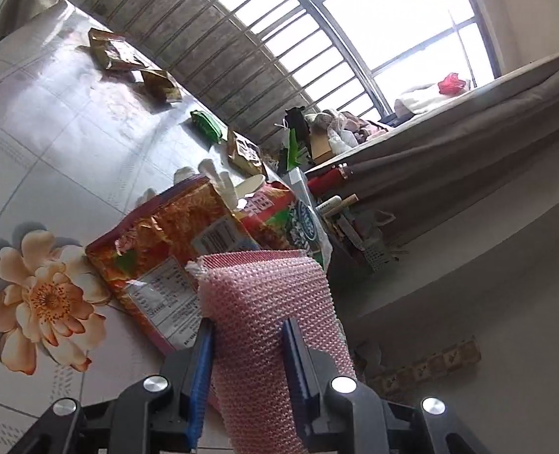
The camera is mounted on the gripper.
Question: Determine whether point <29, 343> is positioned at a distance of less than 10 cm from the camera. Reply YES or NO.
Answer: NO

Question: Tell me if point <84, 363> is beyond 31 cm from the camera. Reply YES or NO.
Answer: NO

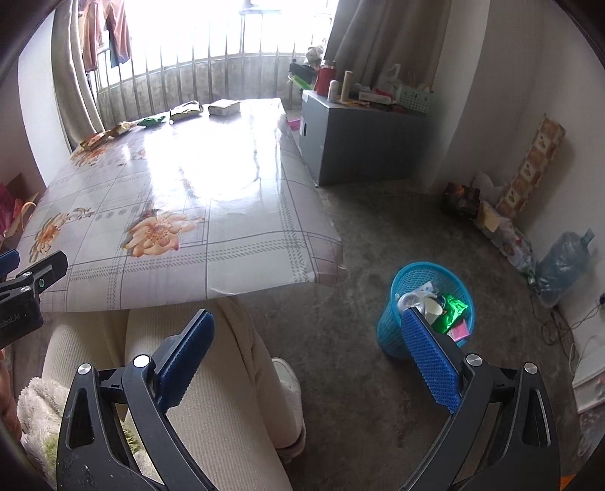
Question: Determine whether point <261, 73> is positioned at a distance of less than 300 cm from the camera. Reply YES or NO.
Answer: YES

Question: Tell me if point <208, 74> is beyond 290 cm from the camera. Reply YES or NO.
Answer: NO

